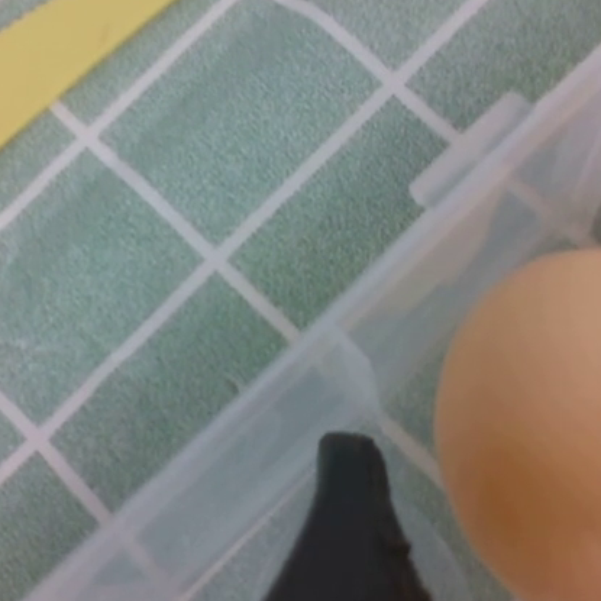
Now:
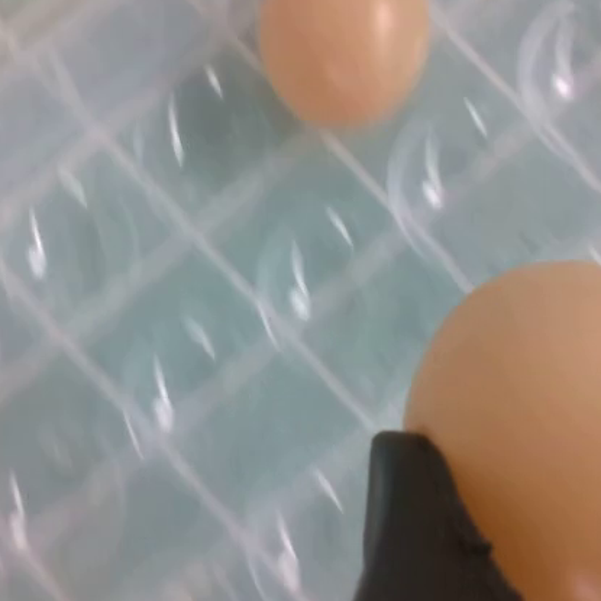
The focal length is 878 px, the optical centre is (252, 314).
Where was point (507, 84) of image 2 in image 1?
out of view
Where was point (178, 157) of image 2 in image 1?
hidden
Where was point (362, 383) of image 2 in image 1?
out of view
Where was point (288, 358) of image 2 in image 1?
out of view
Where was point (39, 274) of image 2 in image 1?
out of view
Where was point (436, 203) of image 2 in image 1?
out of view
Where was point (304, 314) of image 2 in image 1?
out of view
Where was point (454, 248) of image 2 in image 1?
out of view
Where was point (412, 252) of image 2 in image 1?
out of view
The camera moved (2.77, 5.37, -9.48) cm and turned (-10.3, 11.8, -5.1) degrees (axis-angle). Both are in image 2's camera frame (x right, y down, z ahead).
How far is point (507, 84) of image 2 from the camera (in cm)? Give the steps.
In image 1: out of view, so can't triangulate
Depth ≈ 26.7 cm
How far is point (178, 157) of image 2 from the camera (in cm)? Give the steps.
In image 1: hidden, so can't triangulate
Depth ≈ 26.3 cm
